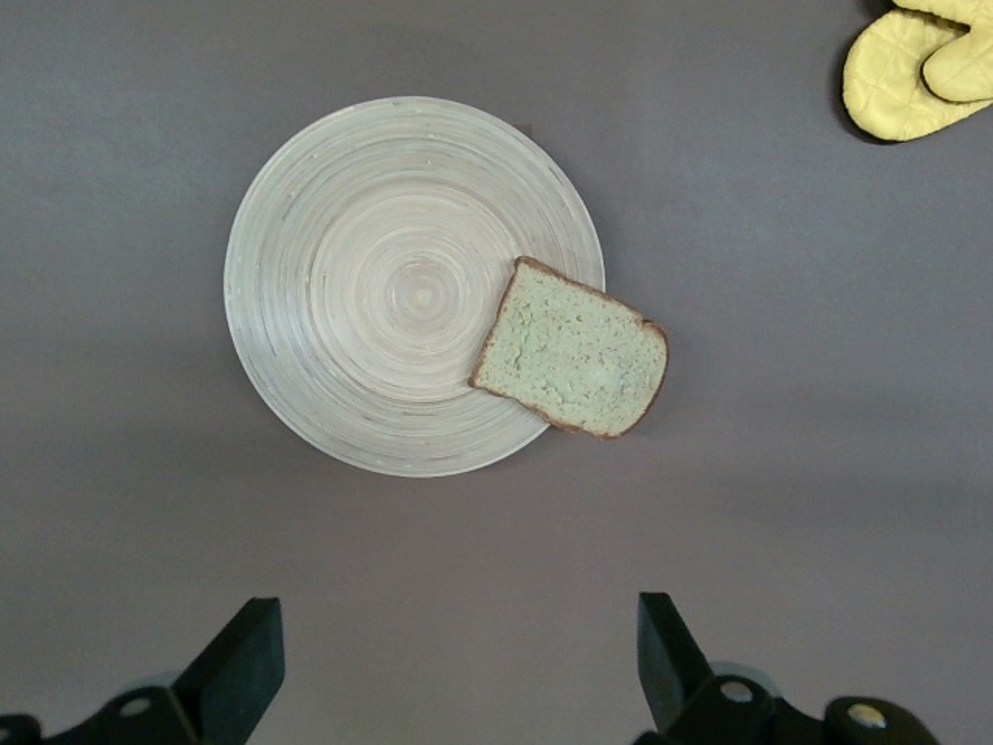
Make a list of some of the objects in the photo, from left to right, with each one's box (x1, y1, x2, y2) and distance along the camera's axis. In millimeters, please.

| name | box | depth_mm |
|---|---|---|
| round white plate | [225, 98, 604, 476] | 506 |
| bread slice | [469, 256, 669, 439] | 475 |
| yellow oven mitt | [842, 8, 993, 141] | 482 |

